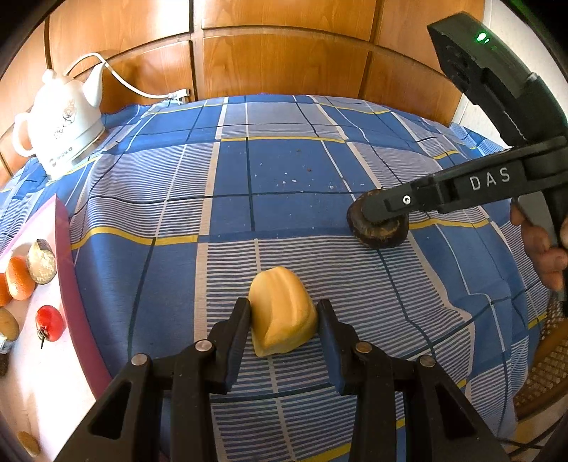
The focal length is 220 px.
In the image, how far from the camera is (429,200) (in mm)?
93

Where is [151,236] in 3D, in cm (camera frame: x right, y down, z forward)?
(-10.2, -0.9, 14.8)

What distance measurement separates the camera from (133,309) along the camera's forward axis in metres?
0.100

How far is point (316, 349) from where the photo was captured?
11.1 cm

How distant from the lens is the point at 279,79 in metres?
0.372

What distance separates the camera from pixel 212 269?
13.9 centimetres

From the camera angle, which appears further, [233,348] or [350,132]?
[350,132]

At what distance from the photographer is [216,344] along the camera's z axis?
7.7 cm

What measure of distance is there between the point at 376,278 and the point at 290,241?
6.8 cm

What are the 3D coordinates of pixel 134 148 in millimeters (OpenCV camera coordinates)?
(-201, -135, 224)

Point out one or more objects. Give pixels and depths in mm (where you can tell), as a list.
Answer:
- brown fruit (376, 231): 144 mm
- red cherry-like fruit (50, 323)

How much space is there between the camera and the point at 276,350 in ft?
0.321

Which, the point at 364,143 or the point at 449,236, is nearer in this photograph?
the point at 449,236

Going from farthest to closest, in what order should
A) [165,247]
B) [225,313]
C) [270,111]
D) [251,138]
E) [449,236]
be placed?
[270,111], [251,138], [449,236], [165,247], [225,313]

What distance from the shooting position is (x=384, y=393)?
50 millimetres

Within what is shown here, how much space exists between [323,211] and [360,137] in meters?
0.188

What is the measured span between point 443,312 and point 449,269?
0.051 metres

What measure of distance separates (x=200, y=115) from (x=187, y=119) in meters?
0.023
